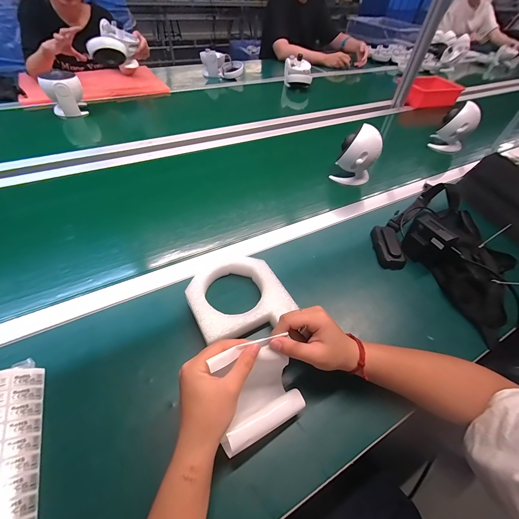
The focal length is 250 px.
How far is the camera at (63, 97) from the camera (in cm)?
85.3
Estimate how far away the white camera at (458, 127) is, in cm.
89.4
